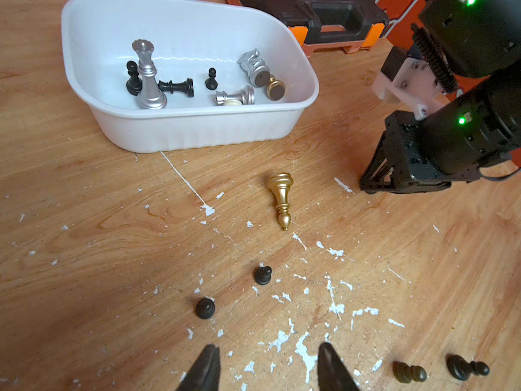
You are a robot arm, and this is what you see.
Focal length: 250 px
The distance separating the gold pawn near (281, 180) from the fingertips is 189 millimetres.
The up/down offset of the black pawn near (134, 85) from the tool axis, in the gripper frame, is 83 millimetres up.
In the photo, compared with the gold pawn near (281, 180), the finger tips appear lower.
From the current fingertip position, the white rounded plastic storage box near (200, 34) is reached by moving 85 millimetres left, 136 millimetres up and 316 millimetres forward.
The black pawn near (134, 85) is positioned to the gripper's left.
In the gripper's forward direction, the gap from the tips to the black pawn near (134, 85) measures 250 millimetres.
